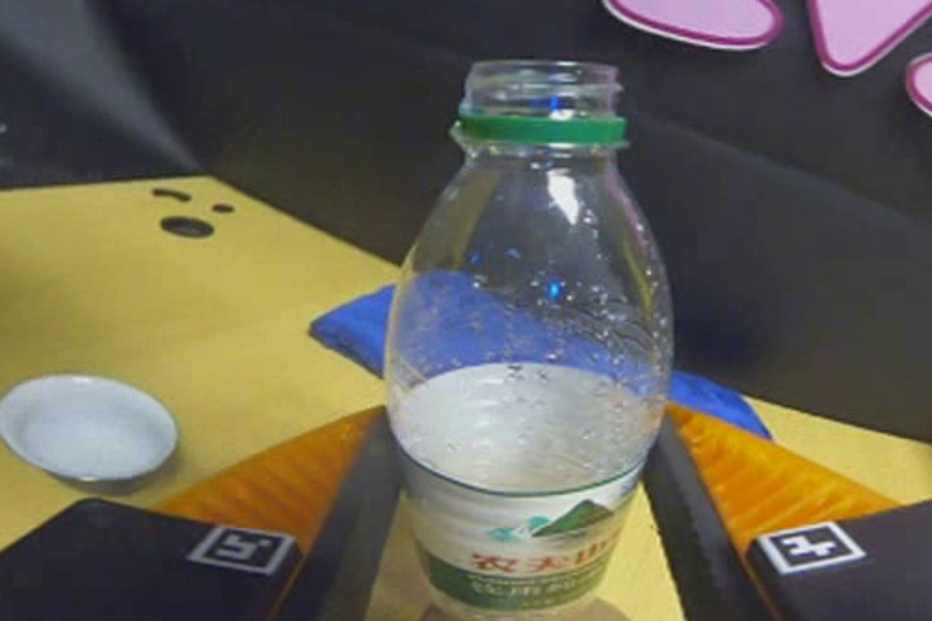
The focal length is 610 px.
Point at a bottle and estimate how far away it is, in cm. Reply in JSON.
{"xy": [531, 328], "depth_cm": 11.0}
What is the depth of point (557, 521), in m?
0.12
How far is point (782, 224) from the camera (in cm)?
45.2
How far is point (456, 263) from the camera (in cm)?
11.5
